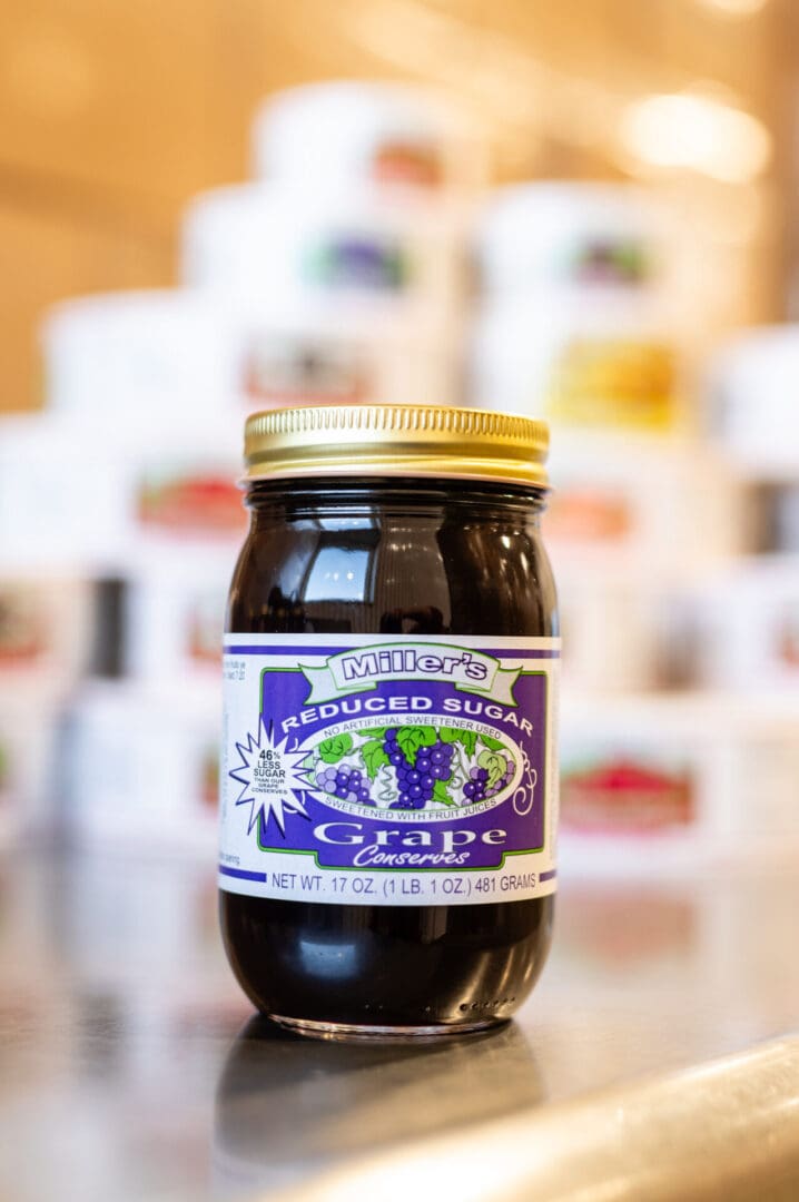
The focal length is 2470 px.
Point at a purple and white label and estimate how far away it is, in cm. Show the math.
Position in the image: (388, 769)
Opposite edges: (223, 767), (556, 771)
Apparent size = √((556 - 223)² + (771 - 767)²) = 333 px
Physical size ≈ 7.6 cm
Distance = focal length × physical size / apparent size = 2470 × 7.6 / 333 = 56.4 cm
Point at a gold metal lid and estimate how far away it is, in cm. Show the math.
Position in the image: (395, 444)
Opposite edges: (244, 439), (546, 446)
Apparent size = √((546 - 244)² + (446 - 439)²) = 302 px
Physical size ≈ 6.9 cm
Distance = focal length × physical size / apparent size = 2470 × 6.9 / 302 = 56.4 cm
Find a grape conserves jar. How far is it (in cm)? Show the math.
Position in the image: (392, 722)
Opposite edges: (382, 1035), (396, 405)
Apparent size = √((396 - 382)² + (1035 - 405)²) = 630 px
Physical size ≈ 14.3 cm
Distance = focal length × physical size / apparent size = 2470 × 14.3 / 630 = 56.1 cm
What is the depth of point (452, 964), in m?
0.561
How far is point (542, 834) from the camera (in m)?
0.581
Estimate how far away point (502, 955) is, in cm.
57.0
